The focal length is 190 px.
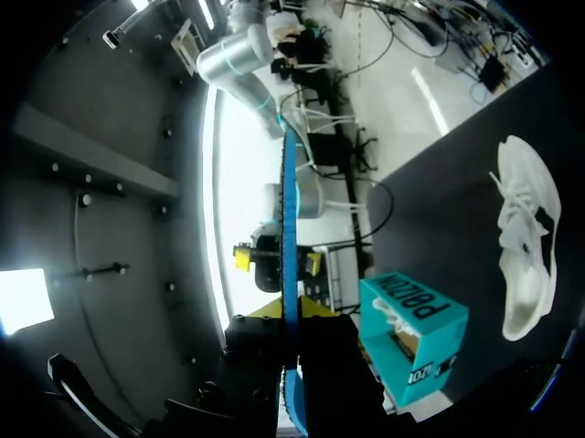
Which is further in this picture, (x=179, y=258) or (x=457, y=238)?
(x=179, y=258)

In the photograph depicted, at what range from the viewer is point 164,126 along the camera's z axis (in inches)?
103.07

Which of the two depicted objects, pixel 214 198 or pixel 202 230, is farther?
pixel 214 198

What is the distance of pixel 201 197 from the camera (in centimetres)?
286.9

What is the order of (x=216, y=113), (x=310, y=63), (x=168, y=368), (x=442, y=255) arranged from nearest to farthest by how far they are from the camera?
(x=442, y=255) < (x=168, y=368) < (x=310, y=63) < (x=216, y=113)

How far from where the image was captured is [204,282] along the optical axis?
284.7 centimetres

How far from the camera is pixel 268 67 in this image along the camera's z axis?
3.37m

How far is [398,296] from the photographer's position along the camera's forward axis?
1.501 feet

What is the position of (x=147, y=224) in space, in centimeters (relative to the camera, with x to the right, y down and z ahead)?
(-217.9, -0.9, 228.0)

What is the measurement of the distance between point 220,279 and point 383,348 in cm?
291.7

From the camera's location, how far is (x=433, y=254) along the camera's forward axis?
0.43 meters

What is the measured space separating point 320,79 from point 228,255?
3397mm

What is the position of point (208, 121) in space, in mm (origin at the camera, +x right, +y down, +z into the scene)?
(-1580, -1915, 2974)

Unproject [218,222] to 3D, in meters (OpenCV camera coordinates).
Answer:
(-1.325, -0.042, 3.195)

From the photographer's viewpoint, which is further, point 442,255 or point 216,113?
point 216,113

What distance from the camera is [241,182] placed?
322.0 cm

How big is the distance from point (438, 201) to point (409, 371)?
0.54 meters

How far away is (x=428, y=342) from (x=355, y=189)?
3108mm

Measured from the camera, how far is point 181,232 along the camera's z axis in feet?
9.31

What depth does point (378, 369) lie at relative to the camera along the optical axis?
1.528 ft

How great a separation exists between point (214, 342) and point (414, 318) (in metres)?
3.60

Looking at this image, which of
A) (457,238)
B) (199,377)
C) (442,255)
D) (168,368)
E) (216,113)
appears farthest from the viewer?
(216,113)

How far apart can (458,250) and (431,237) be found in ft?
0.37
